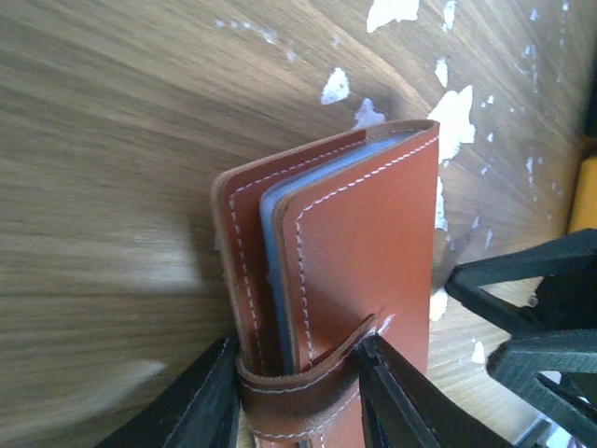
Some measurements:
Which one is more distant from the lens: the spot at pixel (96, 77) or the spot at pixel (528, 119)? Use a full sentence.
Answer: Depth comparison of the spot at pixel (96, 77) and the spot at pixel (528, 119): the farther is the spot at pixel (528, 119).
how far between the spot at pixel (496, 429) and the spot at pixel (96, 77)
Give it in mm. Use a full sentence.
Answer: The segment joining the spot at pixel (496, 429) and the spot at pixel (96, 77) has a length of 403 millimetres.
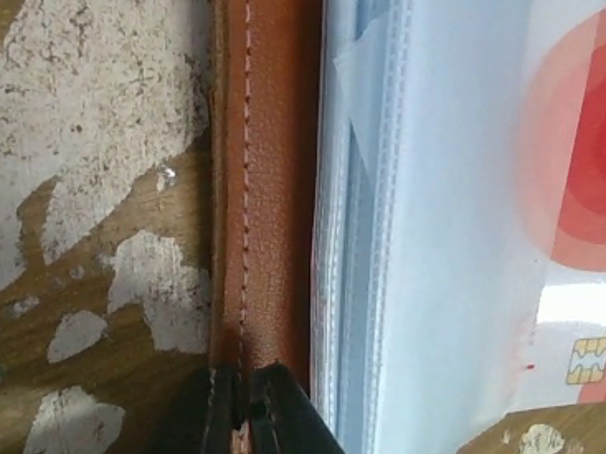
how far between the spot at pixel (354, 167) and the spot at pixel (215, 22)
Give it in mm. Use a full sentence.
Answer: The segment joining the spot at pixel (354, 167) and the spot at pixel (215, 22) has a length of 27 millimetres.
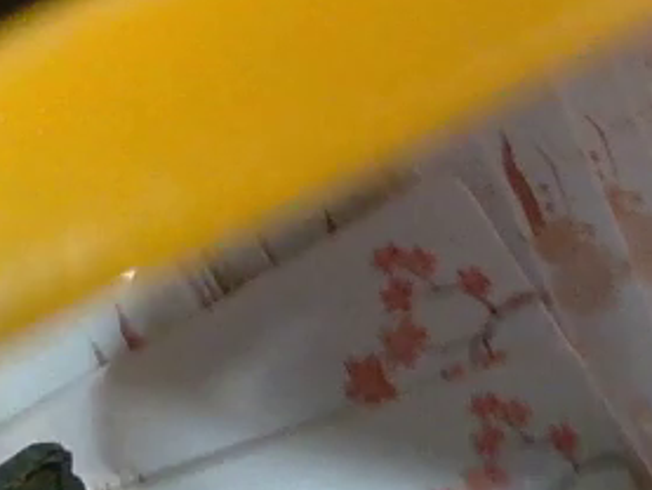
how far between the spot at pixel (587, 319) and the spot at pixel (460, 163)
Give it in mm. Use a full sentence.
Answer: The segment joining the spot at pixel (587, 319) and the spot at pixel (460, 163) has a length of 22 millimetres.
